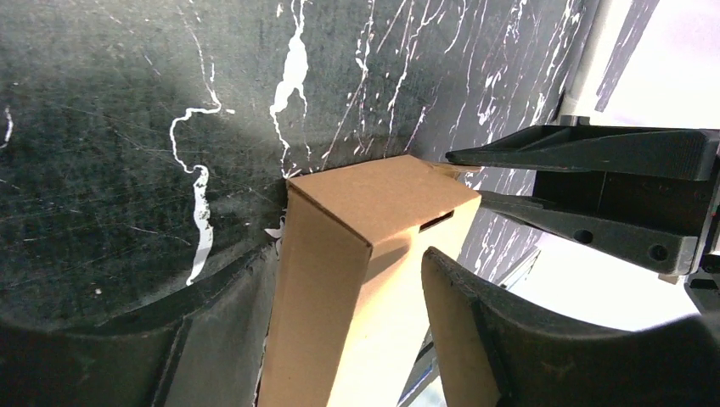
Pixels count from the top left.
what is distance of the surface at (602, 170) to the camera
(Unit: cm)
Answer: 19.0
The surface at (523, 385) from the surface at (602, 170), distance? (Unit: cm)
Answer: 17.1
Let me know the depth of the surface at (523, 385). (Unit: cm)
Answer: 6.2
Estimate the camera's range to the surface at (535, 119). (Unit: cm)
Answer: 37.8
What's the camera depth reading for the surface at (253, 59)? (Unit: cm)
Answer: 12.1
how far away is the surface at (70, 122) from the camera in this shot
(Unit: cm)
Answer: 9.2
